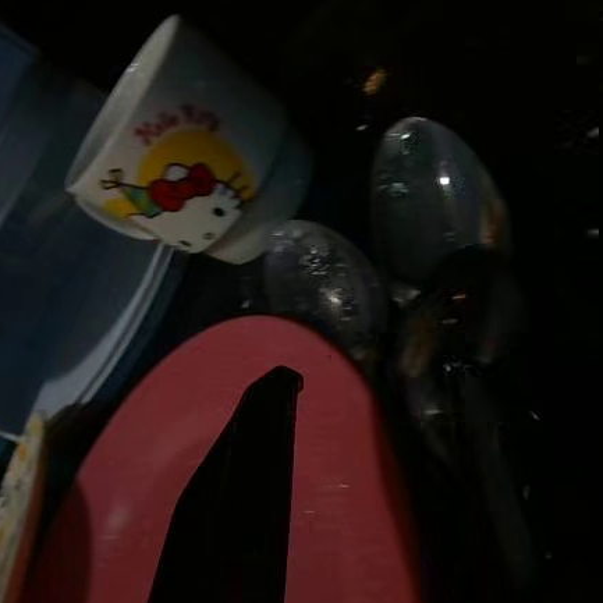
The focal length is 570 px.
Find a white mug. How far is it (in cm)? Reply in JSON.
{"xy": [187, 142], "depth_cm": 20.9}
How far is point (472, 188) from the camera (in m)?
0.143
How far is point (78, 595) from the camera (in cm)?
23.9
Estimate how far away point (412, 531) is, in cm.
8.5
